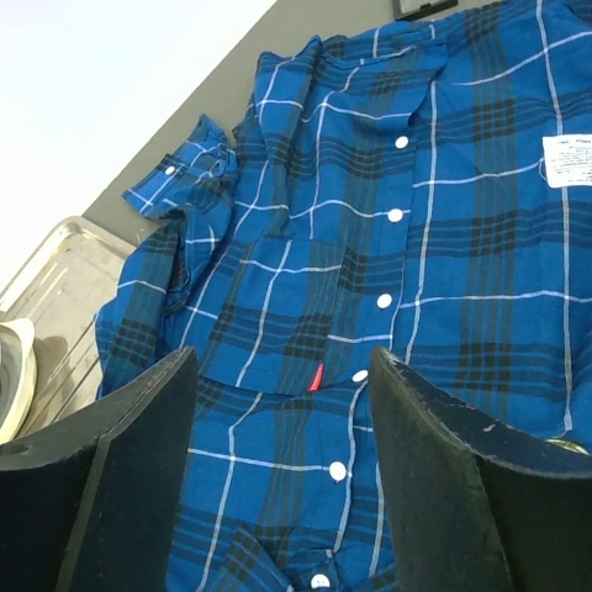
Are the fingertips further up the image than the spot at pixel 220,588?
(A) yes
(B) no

A

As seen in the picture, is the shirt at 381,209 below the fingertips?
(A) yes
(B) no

B

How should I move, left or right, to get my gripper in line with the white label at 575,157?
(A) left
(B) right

B

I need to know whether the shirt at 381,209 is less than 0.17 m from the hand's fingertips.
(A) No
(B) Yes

A

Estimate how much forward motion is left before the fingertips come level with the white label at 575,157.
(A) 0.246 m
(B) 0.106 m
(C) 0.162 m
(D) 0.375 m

A

